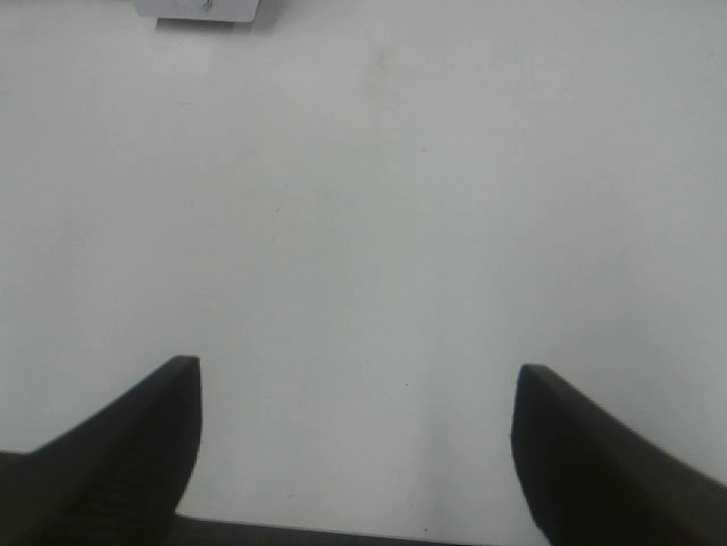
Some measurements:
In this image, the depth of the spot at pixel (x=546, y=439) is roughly eleven centimetres.
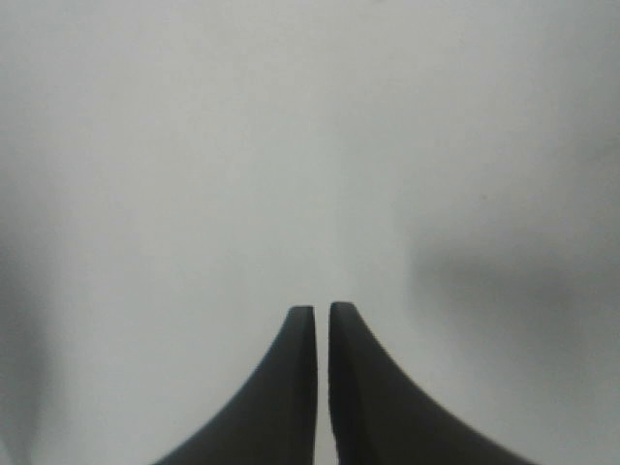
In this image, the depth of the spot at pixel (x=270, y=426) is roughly seven centimetres.
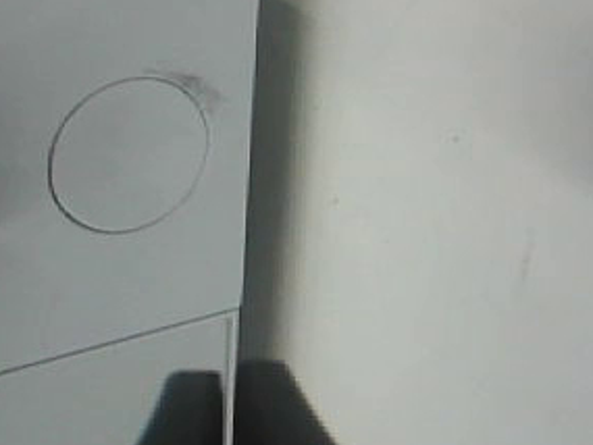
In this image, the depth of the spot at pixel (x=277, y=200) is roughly twenty-five centimetres.
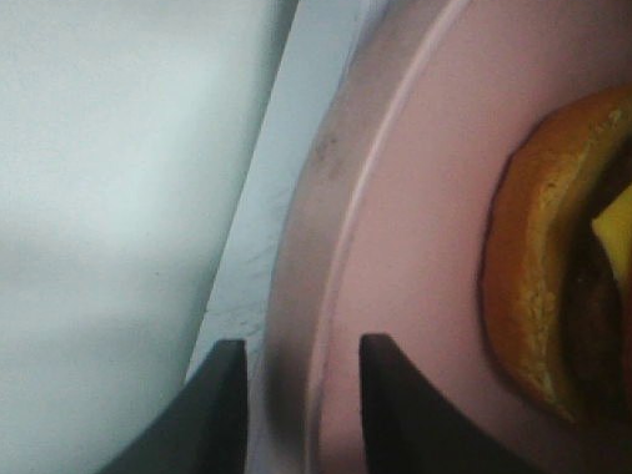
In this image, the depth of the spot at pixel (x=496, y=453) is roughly eight centimetres.
